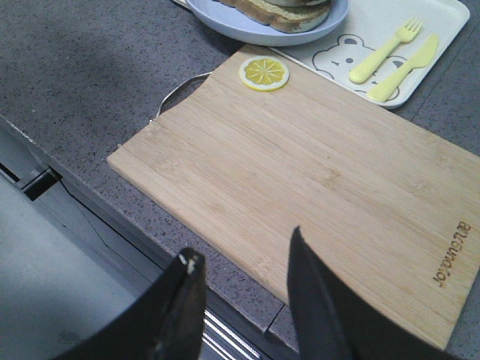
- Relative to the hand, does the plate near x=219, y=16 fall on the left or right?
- Left.
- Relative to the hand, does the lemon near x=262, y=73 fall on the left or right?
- Right.
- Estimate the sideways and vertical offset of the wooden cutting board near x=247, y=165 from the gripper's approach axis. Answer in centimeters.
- Right 0.5 centimeters; down 5.1 centimeters.
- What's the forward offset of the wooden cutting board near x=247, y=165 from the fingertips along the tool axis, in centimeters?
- 24.5 centimeters.
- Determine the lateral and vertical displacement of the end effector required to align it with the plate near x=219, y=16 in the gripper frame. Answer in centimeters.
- Left 3.0 centimeters; up 9.0 centimeters.
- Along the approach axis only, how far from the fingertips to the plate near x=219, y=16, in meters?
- 0.426 meters.
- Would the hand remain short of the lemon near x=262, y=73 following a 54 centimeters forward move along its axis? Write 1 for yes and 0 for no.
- 0
